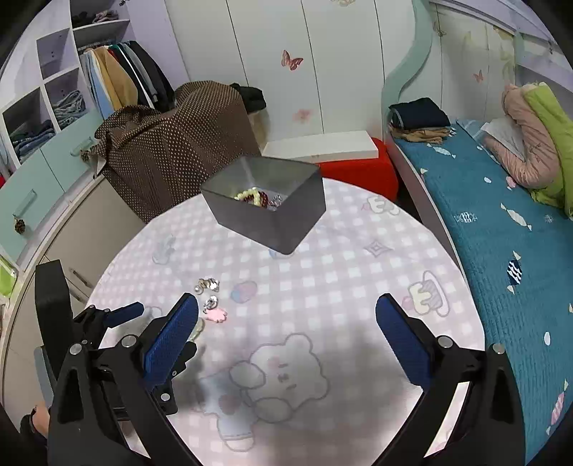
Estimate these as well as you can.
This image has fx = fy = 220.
Report the depth value at the pink charm at 216,314. Answer in inches. Roughly is fine. Write numbers in words. -> Nine inches
Report the depth value at the spot at 407,145. Answer in inches. Roughly is fine. Write numbers in words. -> Thirty-six inches
Report the depth value at the box at 272,212. Answer in inches. Roughly is fine. Write numbers in words. -> Eight inches
Report the depth value at the spot at 357,139. Answer in inches. Roughly is fine. Write numbers in words. -> Forty-four inches
